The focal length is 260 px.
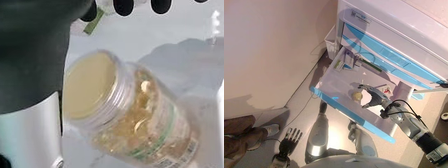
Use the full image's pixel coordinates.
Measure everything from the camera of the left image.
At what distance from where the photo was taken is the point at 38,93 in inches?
2.59

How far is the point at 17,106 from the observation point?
65 millimetres

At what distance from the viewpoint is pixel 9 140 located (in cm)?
7.0

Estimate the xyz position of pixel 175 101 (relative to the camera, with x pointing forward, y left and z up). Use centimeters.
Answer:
(15.9, -4.0, -1.1)

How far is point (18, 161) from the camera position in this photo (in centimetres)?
7.4

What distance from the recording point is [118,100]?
13.2 centimetres

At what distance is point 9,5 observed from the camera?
50 millimetres

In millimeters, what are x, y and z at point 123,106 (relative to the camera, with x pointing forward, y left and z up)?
(134, -6, -12)

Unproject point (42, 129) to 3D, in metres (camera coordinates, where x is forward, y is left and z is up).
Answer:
(0.073, 0.018, -0.012)

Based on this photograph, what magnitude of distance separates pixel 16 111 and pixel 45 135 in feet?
0.040

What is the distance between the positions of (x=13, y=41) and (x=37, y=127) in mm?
27

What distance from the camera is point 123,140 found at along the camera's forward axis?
5.57 inches

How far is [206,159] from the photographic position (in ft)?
0.556

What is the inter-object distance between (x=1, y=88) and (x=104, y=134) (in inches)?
3.31

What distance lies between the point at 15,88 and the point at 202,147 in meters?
0.148

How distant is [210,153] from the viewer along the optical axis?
17.0 cm
